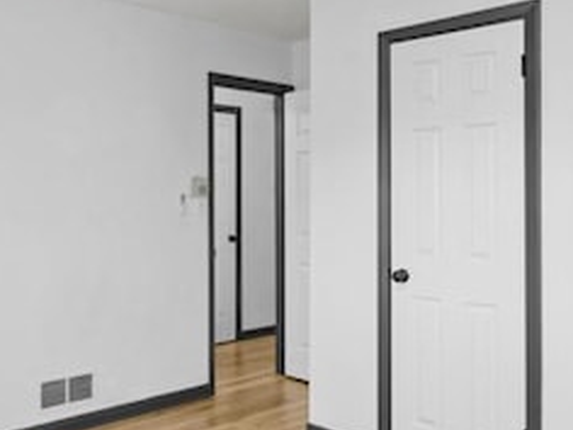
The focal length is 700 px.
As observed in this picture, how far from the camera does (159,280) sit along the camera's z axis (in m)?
4.69

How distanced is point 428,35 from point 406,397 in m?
1.89

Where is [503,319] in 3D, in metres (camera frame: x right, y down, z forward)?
(0.98, 0.50, 3.61)

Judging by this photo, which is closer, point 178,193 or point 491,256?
point 491,256

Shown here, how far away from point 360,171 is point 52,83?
1.86 meters

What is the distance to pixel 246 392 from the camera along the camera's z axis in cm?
523

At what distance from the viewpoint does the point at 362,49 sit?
160 inches

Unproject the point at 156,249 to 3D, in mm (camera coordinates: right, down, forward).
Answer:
(-900, 231, 4672)

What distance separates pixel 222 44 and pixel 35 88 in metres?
1.69

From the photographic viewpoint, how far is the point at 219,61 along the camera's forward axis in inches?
203

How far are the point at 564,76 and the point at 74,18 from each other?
265 centimetres

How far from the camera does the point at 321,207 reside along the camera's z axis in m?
4.27

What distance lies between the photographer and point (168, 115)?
4749 mm

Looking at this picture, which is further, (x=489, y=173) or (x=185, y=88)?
(x=185, y=88)

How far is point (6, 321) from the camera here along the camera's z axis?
374cm

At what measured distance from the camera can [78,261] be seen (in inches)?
164

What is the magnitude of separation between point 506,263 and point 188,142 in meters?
2.27

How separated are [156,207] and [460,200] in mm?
1950

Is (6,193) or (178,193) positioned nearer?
(6,193)

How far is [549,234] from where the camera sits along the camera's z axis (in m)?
3.45

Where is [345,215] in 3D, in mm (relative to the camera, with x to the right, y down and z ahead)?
(300, 1, 4161)
